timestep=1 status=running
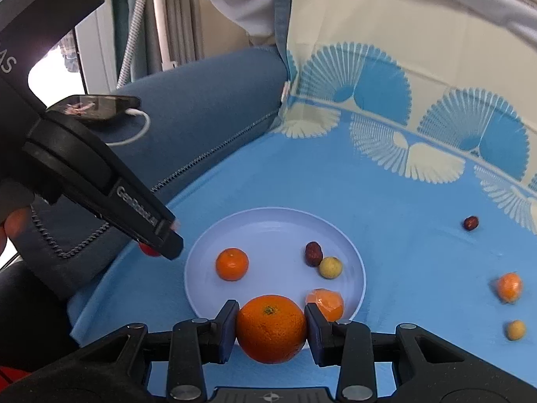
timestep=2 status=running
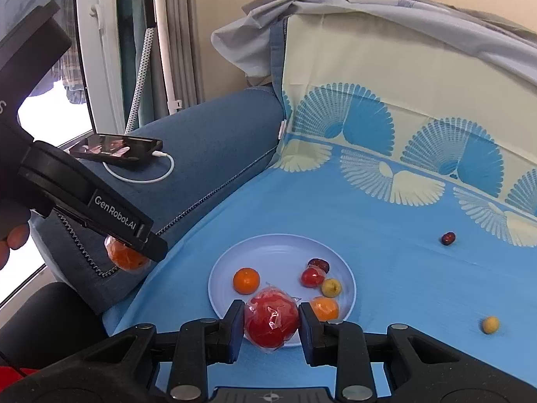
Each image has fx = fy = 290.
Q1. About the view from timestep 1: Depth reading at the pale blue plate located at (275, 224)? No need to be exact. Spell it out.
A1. Thirty-eight centimetres

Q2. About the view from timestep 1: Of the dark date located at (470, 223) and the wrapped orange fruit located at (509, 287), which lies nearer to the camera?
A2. The wrapped orange fruit

